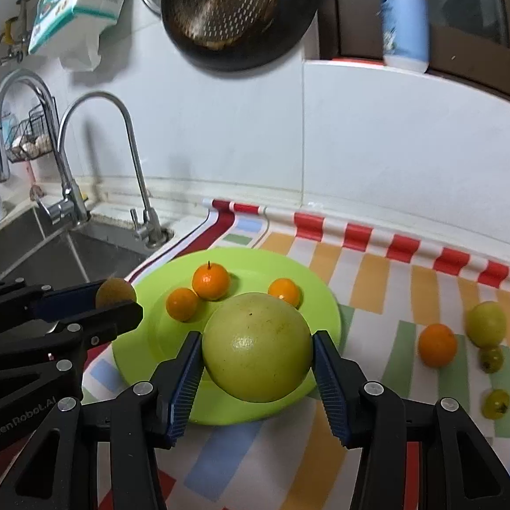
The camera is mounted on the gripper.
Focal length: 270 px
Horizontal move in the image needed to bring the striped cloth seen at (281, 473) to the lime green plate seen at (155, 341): left.
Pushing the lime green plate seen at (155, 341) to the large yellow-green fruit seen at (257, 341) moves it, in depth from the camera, closer
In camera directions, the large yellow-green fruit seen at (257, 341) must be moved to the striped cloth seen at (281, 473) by 1.7 cm to the right, 12.1 cm down and 5.4 cm forward.
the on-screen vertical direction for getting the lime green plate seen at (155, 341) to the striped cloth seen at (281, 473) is down
